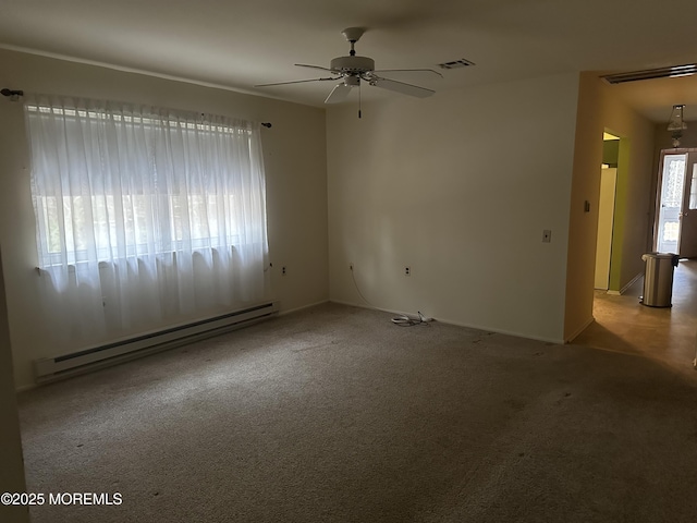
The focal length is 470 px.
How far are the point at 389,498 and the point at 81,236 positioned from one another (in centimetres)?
301

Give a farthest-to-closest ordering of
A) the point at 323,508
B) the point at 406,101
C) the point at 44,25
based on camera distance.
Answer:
1. the point at 406,101
2. the point at 44,25
3. the point at 323,508

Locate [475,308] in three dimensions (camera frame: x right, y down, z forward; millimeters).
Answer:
(1338, 500, 4953)

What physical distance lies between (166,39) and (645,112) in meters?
6.11

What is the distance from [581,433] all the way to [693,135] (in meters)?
6.78

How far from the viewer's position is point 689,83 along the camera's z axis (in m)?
4.56

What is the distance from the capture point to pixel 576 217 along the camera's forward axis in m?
4.35

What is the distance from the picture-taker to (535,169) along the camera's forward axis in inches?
172

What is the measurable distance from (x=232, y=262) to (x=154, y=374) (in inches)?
56.3

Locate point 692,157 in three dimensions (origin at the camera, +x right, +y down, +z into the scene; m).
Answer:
(6.62, -2.00, 9.05)

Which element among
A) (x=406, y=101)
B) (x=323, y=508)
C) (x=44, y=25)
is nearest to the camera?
(x=323, y=508)

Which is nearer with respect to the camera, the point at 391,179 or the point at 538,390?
the point at 538,390

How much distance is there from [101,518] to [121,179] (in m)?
2.64

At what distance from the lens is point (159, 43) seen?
3.24 m

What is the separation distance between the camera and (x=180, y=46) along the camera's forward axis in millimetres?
3316

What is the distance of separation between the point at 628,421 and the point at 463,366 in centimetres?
125

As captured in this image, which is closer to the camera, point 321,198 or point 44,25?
point 44,25

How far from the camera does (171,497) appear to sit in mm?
2279

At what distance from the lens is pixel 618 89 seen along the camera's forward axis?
4895 millimetres

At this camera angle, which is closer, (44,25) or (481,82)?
(44,25)

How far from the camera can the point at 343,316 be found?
217 inches

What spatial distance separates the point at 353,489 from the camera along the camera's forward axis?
233 centimetres

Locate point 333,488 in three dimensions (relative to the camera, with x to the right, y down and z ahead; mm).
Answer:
(-73, 1130, 2338)
